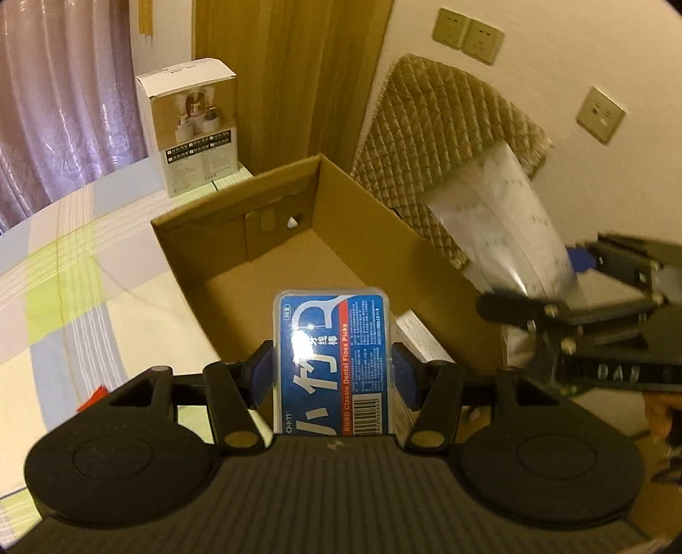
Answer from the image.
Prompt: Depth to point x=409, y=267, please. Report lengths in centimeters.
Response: 32.9 centimeters

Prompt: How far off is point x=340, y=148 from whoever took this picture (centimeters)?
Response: 86.5 centimeters

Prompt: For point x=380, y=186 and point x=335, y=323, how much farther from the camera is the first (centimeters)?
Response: 67.1 centimeters

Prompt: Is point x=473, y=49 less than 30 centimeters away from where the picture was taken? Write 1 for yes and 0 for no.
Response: 0

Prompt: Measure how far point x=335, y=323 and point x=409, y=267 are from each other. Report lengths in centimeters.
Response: 19.5 centimeters

